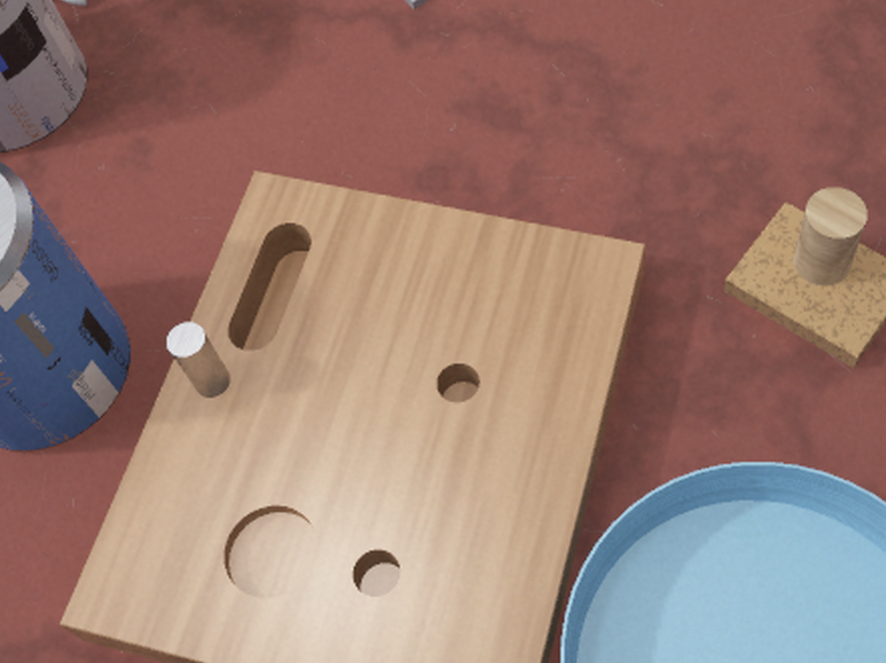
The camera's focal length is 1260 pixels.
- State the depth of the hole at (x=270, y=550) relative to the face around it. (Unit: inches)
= 0.3
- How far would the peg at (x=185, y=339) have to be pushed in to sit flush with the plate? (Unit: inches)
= 1.4
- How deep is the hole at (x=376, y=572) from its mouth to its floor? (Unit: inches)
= 0.7
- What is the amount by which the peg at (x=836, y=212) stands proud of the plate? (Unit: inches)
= 1.5
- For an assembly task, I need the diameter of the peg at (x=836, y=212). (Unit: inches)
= 0.9
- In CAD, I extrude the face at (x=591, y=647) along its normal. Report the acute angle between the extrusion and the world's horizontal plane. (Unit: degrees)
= 90
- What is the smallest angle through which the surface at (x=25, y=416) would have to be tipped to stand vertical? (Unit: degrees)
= 0
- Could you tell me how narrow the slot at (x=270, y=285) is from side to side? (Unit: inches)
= 0.8
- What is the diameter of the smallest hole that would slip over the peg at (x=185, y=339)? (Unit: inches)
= 0.6
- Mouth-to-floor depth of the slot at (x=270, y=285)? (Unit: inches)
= 0.9
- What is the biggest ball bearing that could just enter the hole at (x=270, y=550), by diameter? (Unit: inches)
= 1.3
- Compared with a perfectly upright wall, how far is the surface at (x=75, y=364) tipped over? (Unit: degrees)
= 0
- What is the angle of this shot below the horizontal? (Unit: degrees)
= 62
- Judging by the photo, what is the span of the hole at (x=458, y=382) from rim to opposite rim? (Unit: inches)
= 0.7
